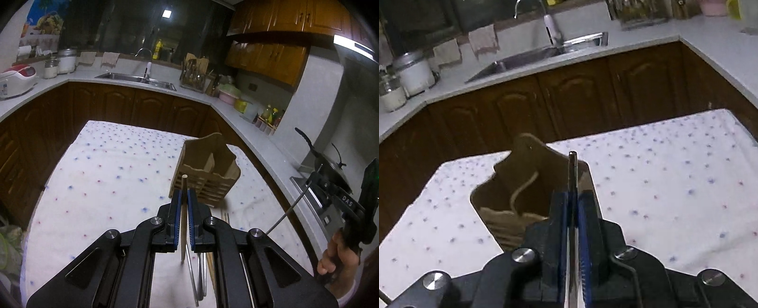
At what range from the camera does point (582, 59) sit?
1284 millimetres

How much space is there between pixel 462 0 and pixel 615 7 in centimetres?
120.2

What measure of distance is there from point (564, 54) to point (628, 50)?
0.335 metres

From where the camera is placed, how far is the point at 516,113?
4.872 ft

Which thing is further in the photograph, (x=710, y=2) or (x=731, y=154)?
(x=710, y=2)

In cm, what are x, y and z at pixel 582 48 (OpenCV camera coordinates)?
(7.5, -54.0, 140.9)

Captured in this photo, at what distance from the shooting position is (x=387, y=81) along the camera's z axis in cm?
149.7

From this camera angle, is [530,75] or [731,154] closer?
[731,154]

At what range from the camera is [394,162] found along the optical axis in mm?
1250

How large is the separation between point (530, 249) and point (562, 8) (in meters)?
1.812

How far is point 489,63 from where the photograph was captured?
1.890 metres

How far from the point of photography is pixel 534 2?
1.699 metres

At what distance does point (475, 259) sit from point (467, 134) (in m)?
1.272

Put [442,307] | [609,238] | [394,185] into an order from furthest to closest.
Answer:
[394,185] > [609,238] > [442,307]

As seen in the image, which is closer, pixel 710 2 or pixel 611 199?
pixel 611 199

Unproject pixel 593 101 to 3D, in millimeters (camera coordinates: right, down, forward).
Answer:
(122, -254, 1397)

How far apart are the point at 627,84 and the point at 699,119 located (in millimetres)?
766

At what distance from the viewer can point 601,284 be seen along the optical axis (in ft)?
0.236

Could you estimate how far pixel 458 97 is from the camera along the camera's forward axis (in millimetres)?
1477

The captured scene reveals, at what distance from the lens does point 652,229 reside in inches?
15.60

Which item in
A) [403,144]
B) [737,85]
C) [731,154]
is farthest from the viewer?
[403,144]

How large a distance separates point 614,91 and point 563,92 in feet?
0.817

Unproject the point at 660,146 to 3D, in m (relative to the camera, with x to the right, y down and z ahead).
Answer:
(0.187, -0.013, 0.568)
